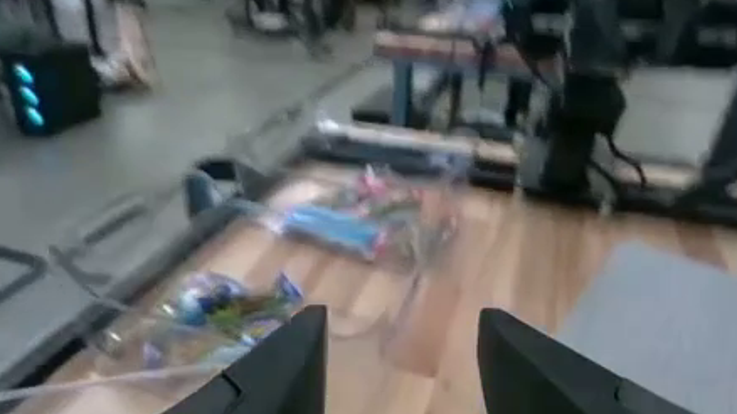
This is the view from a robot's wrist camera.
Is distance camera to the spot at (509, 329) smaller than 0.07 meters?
no
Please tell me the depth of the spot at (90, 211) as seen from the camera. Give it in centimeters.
252.3 centimeters
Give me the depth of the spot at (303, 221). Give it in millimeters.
617 millimeters
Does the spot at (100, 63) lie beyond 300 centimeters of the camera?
yes
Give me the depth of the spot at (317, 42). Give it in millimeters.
5382 millimeters
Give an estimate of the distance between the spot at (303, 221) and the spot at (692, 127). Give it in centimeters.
345.4 centimeters
